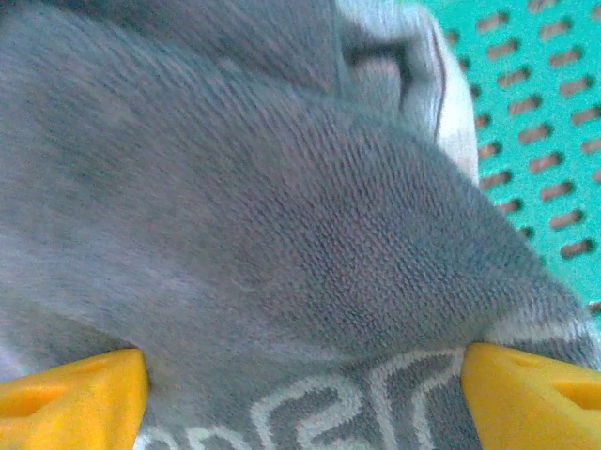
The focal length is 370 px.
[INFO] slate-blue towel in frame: Yes
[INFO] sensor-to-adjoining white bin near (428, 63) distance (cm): Adjoining white bin not visible
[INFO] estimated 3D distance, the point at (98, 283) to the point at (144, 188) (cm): 2.6
